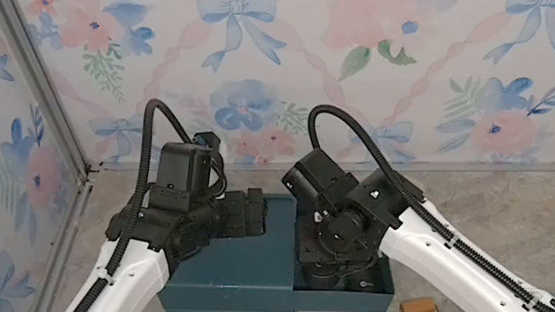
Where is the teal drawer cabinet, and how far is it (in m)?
(235, 294), 0.774 m
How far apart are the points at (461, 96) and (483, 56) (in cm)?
9.8
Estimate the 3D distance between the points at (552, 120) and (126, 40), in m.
0.902
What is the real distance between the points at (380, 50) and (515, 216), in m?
0.456
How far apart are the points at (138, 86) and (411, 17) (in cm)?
56.3
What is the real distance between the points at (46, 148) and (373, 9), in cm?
72.9
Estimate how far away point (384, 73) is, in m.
1.093
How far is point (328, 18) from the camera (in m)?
0.999
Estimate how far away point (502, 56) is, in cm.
106.3
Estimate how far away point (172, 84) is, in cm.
110.8
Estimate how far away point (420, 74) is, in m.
1.098
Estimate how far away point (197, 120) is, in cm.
117.9
